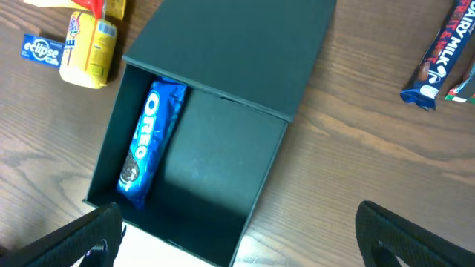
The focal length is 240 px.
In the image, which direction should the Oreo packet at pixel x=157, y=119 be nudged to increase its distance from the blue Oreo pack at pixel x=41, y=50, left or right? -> right
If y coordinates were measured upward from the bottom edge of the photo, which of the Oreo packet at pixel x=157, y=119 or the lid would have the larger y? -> the lid
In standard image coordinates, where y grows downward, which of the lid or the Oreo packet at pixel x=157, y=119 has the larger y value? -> the Oreo packet
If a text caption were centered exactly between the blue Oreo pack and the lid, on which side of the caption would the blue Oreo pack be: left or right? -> left
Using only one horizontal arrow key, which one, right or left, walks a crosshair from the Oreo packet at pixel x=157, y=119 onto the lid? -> right
